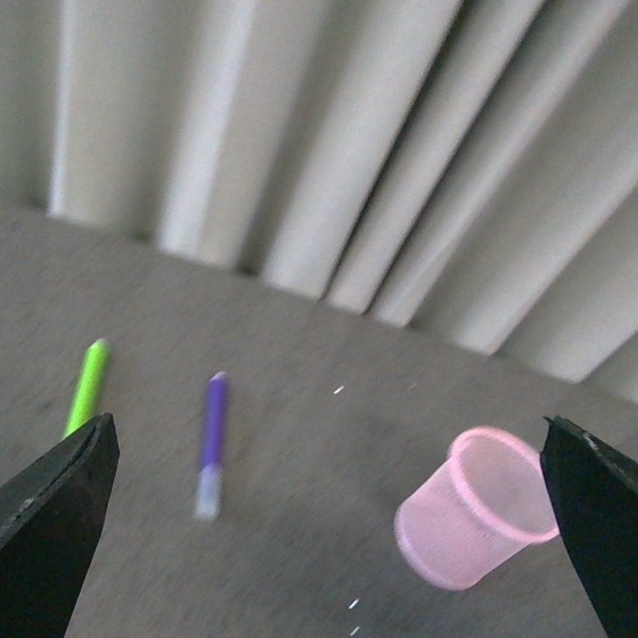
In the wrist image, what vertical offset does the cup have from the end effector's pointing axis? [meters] down by 0.212 metres
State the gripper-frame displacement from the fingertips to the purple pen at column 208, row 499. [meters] left by 0.060 metres / down by 0.237 metres / forward by 0.199 metres
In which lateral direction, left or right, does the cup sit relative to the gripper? right
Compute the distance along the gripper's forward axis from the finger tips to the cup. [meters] about 0.167 metres
